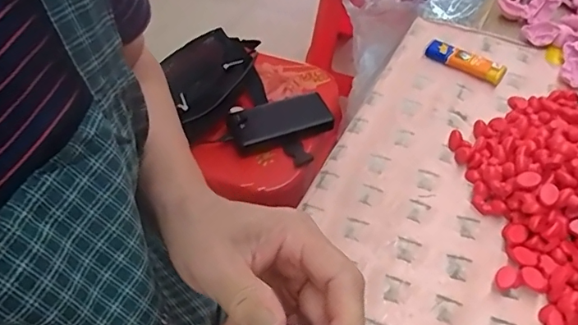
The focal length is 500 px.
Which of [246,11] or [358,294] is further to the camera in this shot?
[246,11]

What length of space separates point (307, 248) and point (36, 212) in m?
0.13

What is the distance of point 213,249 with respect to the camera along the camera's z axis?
0.26m

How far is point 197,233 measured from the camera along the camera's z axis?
0.881ft

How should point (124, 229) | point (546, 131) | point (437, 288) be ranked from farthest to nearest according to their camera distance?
point (546, 131)
point (437, 288)
point (124, 229)

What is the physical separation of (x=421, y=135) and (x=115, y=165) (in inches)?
11.08

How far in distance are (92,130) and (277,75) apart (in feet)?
2.17

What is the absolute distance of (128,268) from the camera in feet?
0.86

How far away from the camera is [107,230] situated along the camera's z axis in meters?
0.26

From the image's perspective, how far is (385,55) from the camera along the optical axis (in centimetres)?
87.2

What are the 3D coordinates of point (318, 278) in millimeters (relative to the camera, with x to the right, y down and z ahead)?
(15, 57, 247)

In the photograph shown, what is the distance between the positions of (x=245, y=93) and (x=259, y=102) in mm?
26

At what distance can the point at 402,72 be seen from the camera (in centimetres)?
50.6

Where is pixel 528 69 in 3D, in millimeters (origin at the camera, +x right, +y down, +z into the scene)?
(242, -94, 508)

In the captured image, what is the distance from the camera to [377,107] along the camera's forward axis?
1.554 feet

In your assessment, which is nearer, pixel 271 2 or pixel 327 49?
pixel 327 49

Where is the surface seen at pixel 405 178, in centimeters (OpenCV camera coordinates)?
(9.7, 1.3, 41.8)

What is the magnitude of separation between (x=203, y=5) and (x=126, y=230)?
7.280 ft

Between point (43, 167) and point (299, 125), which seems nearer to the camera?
point (43, 167)

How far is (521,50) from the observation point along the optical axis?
52.6cm

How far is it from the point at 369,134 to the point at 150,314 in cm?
25.5

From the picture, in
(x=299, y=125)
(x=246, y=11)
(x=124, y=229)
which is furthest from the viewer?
(x=246, y=11)

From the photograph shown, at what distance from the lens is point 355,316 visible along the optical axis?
23.0cm
